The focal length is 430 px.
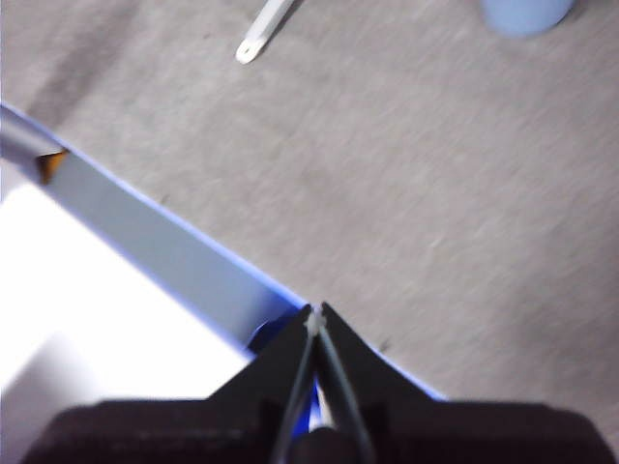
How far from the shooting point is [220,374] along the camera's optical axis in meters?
0.31

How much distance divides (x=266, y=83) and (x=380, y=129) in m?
0.11

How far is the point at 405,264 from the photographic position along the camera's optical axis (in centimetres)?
28.2

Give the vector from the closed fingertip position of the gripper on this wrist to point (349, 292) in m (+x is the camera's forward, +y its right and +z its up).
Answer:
(0.156, 0.022, -0.015)

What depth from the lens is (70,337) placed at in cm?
36.6

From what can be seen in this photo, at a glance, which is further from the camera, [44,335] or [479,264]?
[44,335]

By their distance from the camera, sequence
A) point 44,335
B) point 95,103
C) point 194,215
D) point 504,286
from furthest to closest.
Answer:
1. point 95,103
2. point 44,335
3. point 194,215
4. point 504,286

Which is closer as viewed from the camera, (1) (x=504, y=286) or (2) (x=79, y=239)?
(1) (x=504, y=286)

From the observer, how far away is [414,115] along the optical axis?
1.013 feet

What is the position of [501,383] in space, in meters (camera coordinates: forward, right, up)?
(0.245, 0.103, -0.086)

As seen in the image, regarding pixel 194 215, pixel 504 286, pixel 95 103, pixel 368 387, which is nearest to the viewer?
pixel 368 387

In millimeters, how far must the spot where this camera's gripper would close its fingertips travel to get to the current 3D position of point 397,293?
155

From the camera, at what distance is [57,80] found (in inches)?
18.09

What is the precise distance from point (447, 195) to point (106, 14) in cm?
40.8

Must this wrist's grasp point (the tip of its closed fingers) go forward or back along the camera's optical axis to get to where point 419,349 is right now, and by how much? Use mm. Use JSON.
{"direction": "forward", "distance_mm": 131}

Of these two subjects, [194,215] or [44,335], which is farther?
[44,335]

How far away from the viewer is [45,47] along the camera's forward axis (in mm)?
484

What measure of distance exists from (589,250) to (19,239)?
469 millimetres

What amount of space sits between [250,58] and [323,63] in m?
0.07

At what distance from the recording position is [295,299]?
0.30m

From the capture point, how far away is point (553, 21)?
28.5 centimetres

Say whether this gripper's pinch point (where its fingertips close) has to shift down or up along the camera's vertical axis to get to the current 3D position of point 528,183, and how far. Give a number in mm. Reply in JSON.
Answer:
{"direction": "up", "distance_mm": 55}

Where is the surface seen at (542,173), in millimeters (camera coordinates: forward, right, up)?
(269, 138, 35)

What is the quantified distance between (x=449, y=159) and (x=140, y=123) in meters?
0.28

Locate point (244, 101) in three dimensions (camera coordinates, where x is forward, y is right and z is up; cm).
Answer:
(36.5, -6.1, 10.8)

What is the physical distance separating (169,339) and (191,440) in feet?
0.99

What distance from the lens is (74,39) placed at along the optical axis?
0.47m
